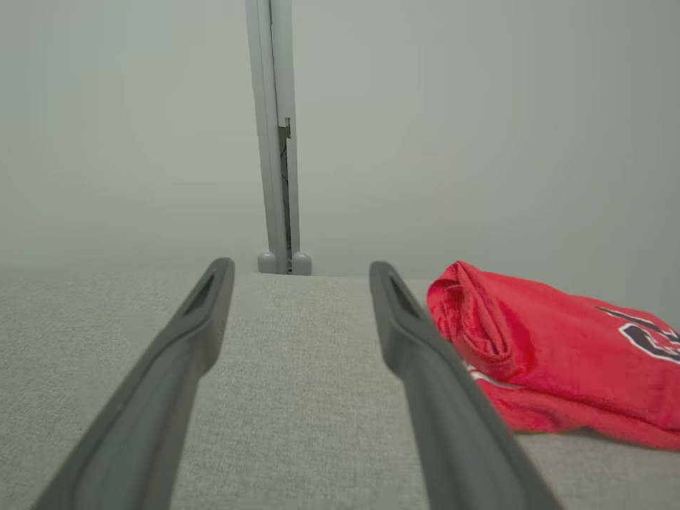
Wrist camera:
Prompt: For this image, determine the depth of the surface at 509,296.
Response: 12.0 in

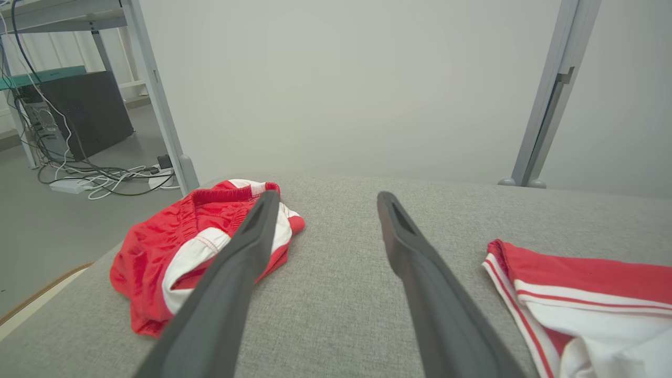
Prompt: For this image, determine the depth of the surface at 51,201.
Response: 43.5 in

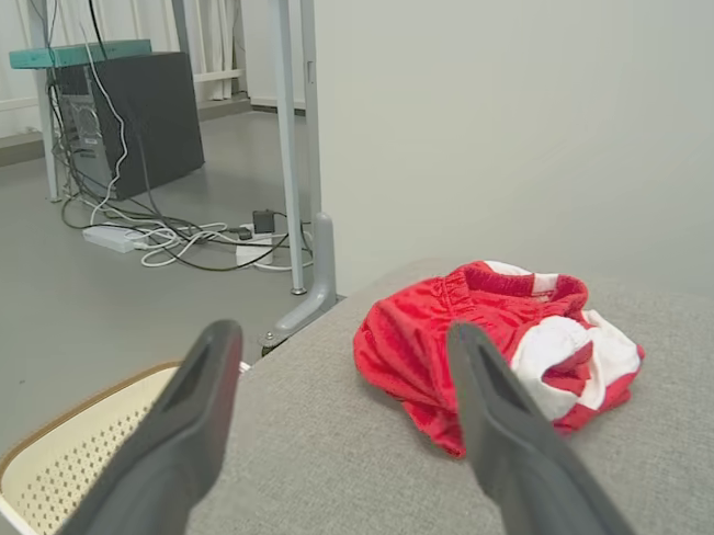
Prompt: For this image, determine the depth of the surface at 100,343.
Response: 43.5 in

